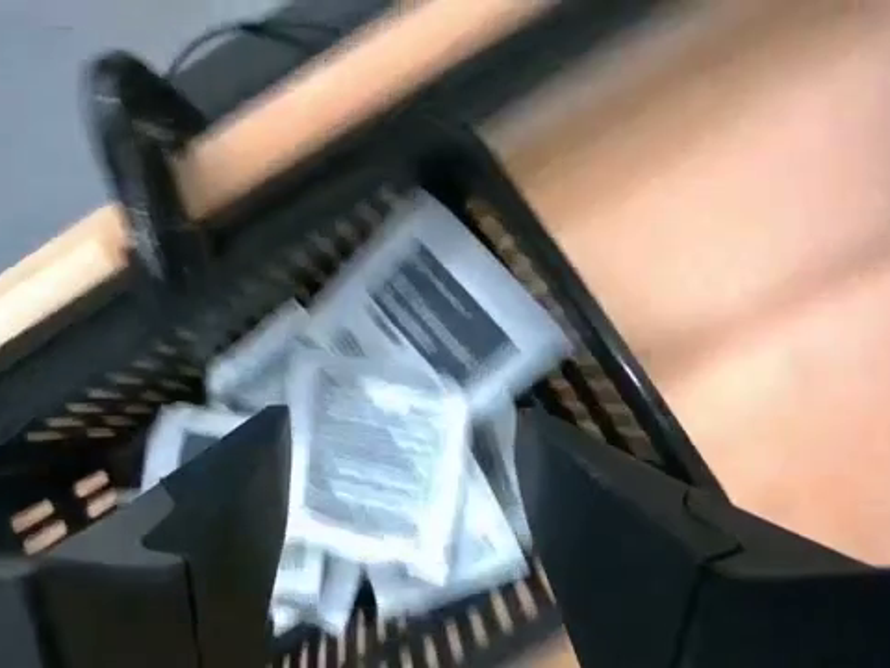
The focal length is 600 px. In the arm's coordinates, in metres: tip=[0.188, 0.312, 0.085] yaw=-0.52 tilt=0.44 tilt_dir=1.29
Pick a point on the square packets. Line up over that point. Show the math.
Square packets: pixel (373, 436)
Spot straight below the gripper: (417, 429)
Offset right in the image ≈ -0.012 m
Offset up in the image ≈ -0.002 m
Image right, in the arm's axes = (cos(yaw), sin(yaw)) = (cos(-0.52), sin(-0.52)) = (0.868, -0.497)
Image up, in the arm's axes = (-sin(yaw), cos(yaw)) = (0.497, 0.868)
Move = offset right · image right + offset up · image up = -0.012 · (0.868, -0.497) + (-0.002) · (0.497, 0.868) = (-0.011, 0.004) m
Goal = tip + move = (0.188, 0.312) + (-0.011, 0.004) = (0.177, 0.316) m
Length of the move = √((-0.011)² + 0.004²) = 0.012 m
Lined up before the move (within 0.02 m)? 0.012 < 0.02, so yes
